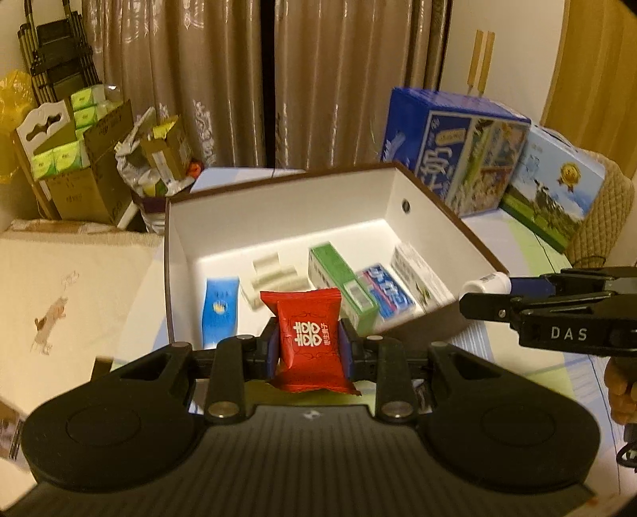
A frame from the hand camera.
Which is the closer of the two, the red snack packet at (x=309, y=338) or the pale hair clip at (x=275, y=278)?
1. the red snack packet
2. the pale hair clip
1. the red snack packet
